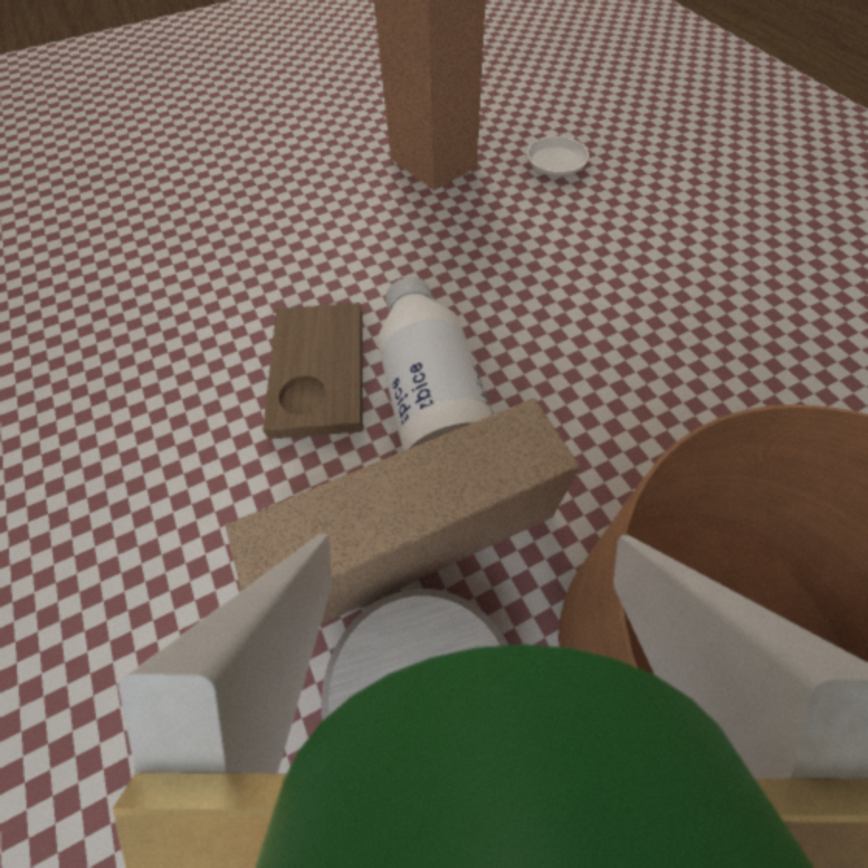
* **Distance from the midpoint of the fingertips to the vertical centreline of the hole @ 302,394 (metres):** 0.17 m
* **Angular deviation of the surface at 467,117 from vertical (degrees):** 0°
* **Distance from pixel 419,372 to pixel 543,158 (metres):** 0.29 m
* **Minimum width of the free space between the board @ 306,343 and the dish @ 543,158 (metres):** 0.21 m
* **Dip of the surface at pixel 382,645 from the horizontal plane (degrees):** 0°
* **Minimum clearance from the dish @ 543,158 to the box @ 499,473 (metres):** 0.27 m
